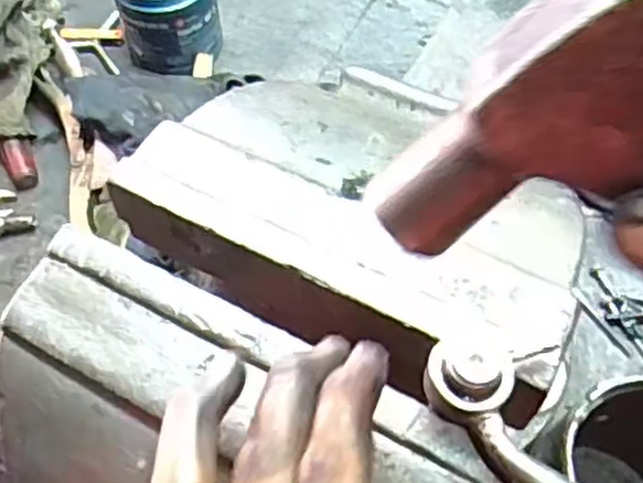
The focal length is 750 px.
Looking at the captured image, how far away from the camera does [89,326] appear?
28.5 cm

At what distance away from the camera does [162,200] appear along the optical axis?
12.18 inches

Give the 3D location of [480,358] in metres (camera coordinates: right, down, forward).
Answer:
(0.052, 0.038, 0.248)

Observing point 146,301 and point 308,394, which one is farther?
point 146,301

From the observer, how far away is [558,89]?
0.151 meters

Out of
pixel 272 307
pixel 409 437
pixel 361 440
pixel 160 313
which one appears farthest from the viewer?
pixel 272 307

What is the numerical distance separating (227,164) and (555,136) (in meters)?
0.192

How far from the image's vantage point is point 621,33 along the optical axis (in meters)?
0.139

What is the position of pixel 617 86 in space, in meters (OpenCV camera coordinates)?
(0.058, -0.030, 0.147)

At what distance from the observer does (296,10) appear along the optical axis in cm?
77.2

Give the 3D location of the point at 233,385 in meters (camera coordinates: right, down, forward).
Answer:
(-0.028, 0.046, 0.241)

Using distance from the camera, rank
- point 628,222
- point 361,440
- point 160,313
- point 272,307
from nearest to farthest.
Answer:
point 628,222
point 361,440
point 160,313
point 272,307

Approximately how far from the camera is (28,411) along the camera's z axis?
0.938 feet

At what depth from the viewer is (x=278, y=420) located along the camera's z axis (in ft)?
0.742

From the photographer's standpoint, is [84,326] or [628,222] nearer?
[628,222]

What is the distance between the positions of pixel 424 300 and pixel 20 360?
0.514ft

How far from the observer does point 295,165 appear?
1.084 ft

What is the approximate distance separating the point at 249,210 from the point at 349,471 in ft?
0.438

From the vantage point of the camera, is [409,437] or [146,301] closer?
[409,437]

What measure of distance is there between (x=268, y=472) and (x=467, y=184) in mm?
100

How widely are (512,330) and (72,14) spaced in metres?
0.648

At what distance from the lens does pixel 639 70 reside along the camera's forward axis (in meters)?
0.144
